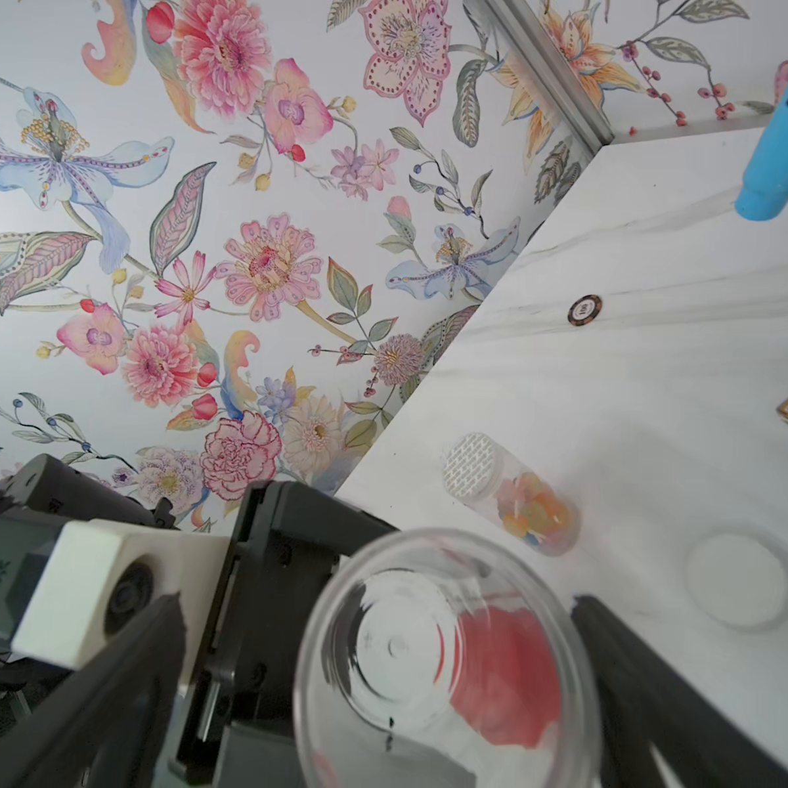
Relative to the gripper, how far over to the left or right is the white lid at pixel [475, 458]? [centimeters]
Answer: Best guess: 7.8 centimeters to the right.
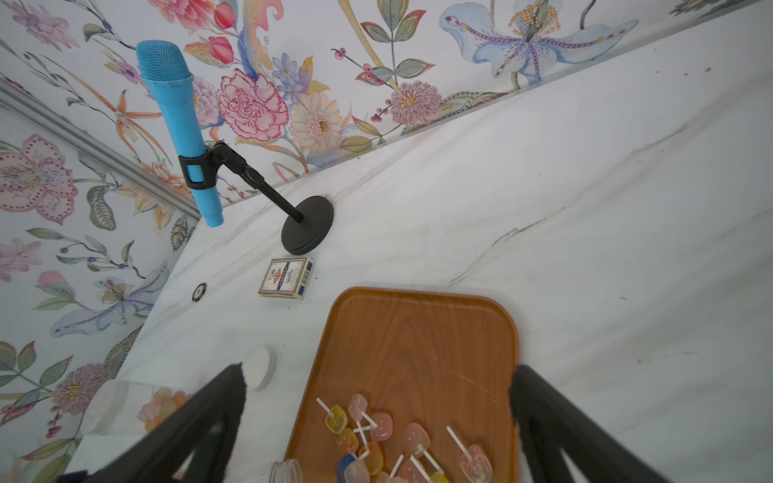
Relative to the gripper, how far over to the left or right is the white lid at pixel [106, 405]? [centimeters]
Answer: Best guess: 32.4 centimeters to the left.
